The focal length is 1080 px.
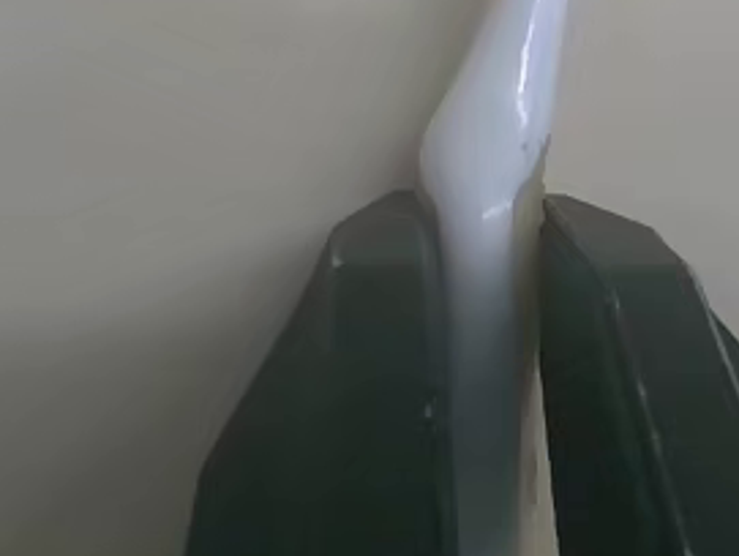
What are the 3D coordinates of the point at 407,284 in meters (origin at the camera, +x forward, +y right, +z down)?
(0.075, 0.003, 0.000)

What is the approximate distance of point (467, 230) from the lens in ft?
0.29

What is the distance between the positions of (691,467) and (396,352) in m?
0.02

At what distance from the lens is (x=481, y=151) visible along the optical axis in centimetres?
9.0

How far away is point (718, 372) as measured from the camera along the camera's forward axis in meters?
0.07

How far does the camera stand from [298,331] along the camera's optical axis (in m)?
0.07

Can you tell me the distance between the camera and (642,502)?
63 millimetres

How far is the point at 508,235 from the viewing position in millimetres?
89

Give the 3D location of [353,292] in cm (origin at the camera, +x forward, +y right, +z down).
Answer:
(7.4, -0.1, 0.1)

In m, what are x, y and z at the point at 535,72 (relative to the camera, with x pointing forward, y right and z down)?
(0.092, 0.015, -0.018)

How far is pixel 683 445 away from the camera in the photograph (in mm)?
64

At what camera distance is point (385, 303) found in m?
0.07

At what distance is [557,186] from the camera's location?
0.340 ft
